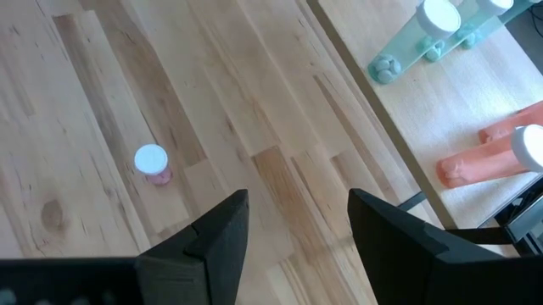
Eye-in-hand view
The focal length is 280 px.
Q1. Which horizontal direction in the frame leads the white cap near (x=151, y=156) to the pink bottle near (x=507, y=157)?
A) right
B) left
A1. A) right

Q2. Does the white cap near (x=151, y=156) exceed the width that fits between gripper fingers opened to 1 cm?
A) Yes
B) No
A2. A) Yes

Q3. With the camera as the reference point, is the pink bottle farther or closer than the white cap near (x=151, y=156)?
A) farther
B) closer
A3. B) closer

